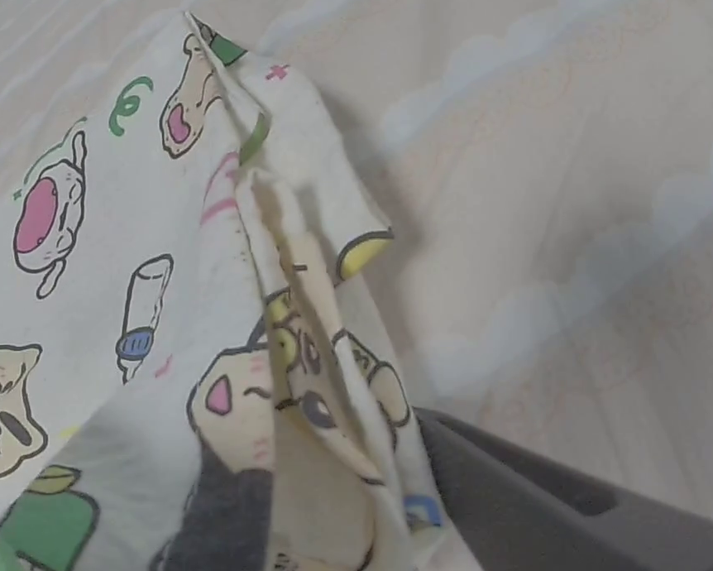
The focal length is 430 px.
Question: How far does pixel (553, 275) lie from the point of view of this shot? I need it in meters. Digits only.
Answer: 0.120

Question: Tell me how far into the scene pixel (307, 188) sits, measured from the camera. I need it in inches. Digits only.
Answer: 3.9

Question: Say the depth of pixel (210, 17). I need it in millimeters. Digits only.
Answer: 187

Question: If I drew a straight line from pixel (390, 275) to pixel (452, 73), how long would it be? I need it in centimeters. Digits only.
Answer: 7.5

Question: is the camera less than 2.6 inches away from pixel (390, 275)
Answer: no

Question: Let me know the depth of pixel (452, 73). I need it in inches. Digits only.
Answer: 5.7

